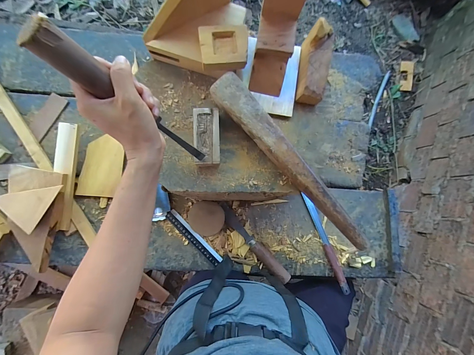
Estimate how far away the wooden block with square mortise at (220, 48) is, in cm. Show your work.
Edges: (199, 45), (248, 45)
Physical size parallel to the image plane ≈ 8.5 cm
Apparent size = 248 − 199 = 49 px
Focal length ≈ 230 px
Depth = focal length × physical size ÷ apparent size = 230 × 8.5 ÷ 49 = 39.9 cm
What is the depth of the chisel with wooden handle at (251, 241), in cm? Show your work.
Edges: (220, 204), (288, 281)
Physical size parallel to the image plane ≈ 26.9 cm
Apparent size = √((288 − 220)² + (281 − 204)²) = 103 px
Depth = focal length × physical size ÷ apparent size = 230 × 26.9 ÷ 103 = 60.1 cm
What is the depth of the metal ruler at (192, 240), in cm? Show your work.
Edges: (168, 212), (219, 263)
Physical size parallel to the image plane ≈ 19.2 cm
Apparent size = √((219 − 168)² + (263 − 212)²) = 72 px
Depth = focal length × physical size ÷ apparent size = 230 × 19.2 ÷ 72 = 61.3 cm
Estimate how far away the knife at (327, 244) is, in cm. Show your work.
Edges: (304, 194), (347, 294)
Physical size parallel to the image plane ≈ 29.9 cm
Apparent size = √((347 − 304)² + (294 − 194)²) = 109 px
Depth = focal length × physical size ÷ apparent size = 230 × 29.9 ÷ 109 = 63.1 cm
